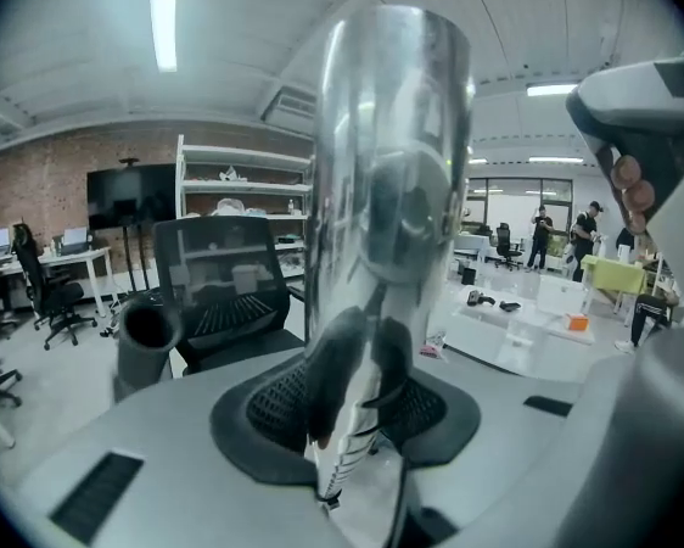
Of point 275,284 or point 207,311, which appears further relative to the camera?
point 275,284

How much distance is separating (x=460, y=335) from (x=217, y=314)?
1.643 metres

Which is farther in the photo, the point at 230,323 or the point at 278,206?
the point at 278,206

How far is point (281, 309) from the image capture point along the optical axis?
32.62 inches

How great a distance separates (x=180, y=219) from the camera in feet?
1.857

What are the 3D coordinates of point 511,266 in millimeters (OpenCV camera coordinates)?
(4902, -137, 4243)

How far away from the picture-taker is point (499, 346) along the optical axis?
3.607 ft

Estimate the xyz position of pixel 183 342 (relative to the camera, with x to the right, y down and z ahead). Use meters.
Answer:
(-0.567, 0.259, 0.529)

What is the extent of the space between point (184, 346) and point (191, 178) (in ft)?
9.349

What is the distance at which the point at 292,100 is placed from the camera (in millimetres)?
2003

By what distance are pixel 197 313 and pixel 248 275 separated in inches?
10.03

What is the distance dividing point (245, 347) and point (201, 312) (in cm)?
24.0

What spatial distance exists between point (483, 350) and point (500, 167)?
238.15 inches

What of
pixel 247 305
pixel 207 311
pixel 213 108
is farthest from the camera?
pixel 213 108

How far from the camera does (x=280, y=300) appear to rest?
81.0cm

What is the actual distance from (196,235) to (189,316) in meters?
0.310

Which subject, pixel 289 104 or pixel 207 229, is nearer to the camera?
pixel 207 229

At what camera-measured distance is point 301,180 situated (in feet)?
10.606

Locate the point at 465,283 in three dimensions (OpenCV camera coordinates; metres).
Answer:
(2.359, 0.206, 3.166)

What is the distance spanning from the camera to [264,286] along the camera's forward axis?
2.550 feet

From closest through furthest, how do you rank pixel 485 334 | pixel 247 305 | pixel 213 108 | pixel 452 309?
pixel 247 305, pixel 485 334, pixel 452 309, pixel 213 108

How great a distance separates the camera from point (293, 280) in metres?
3.011

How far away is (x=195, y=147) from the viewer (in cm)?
159.8
